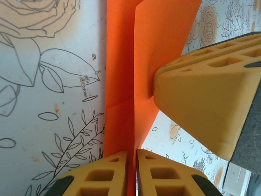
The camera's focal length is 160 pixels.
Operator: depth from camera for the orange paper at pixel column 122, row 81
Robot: roughly 0.082 m
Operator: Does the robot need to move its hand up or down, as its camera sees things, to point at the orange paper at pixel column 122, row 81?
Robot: up
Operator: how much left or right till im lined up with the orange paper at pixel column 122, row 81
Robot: left by 0.005 m
